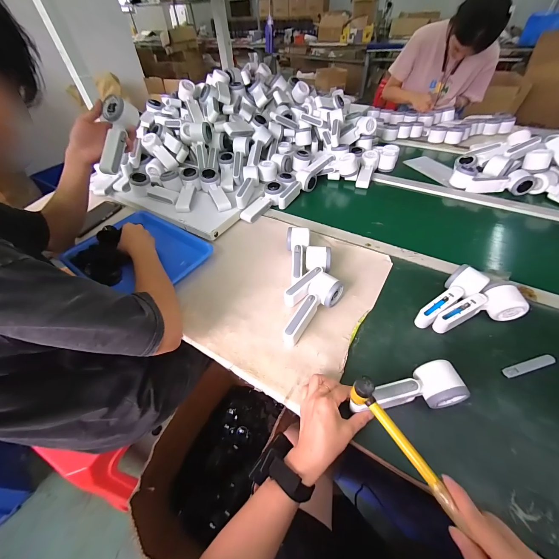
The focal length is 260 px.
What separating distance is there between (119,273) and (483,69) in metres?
1.766

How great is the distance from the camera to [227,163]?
0.849 meters

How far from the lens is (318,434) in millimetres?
344

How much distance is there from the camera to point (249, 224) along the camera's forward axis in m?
0.728

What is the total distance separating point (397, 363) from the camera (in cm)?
44.2

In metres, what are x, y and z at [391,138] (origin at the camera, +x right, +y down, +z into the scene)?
(0.466, -0.586, 1.072)

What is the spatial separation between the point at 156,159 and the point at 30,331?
2.342 ft

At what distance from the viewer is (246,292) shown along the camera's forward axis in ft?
1.880

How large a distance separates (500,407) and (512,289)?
0.212 meters

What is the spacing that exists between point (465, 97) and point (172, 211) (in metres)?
1.556

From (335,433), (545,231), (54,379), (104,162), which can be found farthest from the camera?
(545,231)

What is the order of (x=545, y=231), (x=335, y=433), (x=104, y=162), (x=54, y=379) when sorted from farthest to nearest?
(x=545, y=231), (x=104, y=162), (x=54, y=379), (x=335, y=433)

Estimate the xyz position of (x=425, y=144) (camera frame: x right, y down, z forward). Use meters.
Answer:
(0.611, -0.565, 1.076)

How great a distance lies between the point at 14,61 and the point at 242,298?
1.697 ft

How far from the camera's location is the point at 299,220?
0.732 m

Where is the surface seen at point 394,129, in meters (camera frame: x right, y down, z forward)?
(0.470, -0.614, 1.051)

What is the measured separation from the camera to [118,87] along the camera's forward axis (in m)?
2.143

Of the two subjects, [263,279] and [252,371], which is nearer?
[252,371]

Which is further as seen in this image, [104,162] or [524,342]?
[104,162]

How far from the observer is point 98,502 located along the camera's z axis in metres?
0.878

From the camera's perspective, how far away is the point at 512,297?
0.465 metres

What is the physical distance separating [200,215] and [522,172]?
95.1 cm

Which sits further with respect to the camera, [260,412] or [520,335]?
[260,412]
